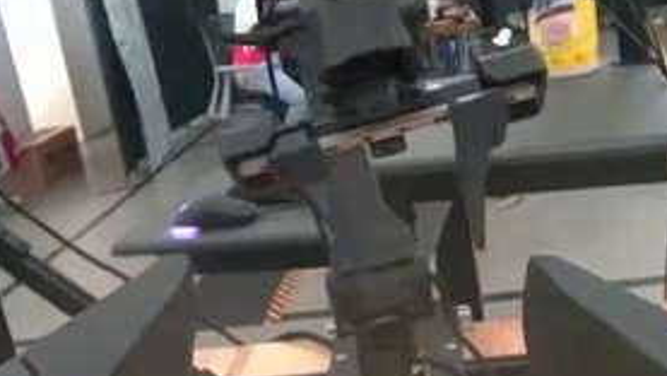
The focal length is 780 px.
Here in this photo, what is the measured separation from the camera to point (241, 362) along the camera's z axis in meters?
0.834

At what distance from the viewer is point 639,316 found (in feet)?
0.285

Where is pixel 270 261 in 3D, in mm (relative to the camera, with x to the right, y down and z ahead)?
(-86, 98, 1054)

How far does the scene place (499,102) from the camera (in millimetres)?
418

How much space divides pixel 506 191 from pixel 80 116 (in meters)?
5.203

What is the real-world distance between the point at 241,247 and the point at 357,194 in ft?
1.443

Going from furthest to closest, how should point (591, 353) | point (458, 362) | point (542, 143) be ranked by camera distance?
point (542, 143) → point (458, 362) → point (591, 353)

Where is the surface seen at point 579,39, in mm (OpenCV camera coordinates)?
(400, -244, 1286)

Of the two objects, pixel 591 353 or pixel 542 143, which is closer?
pixel 591 353

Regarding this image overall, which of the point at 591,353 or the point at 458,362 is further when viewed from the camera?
the point at 458,362

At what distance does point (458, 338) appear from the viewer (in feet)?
2.463

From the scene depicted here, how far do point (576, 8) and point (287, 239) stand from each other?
2.045 ft

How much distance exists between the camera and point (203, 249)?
1.068 meters

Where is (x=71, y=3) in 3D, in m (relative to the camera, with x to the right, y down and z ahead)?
(-1.920, -1.346, 5.524)

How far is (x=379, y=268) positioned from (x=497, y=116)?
0.254 m

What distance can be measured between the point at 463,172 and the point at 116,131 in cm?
556.9

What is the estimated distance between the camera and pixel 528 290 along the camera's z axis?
0.357 feet

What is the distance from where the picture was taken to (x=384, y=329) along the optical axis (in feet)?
2.203

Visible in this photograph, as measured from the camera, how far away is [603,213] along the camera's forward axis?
10.890ft

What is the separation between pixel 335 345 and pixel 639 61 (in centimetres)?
79.3

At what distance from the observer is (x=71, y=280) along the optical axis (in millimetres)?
693

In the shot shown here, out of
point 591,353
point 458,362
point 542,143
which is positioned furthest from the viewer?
point 542,143
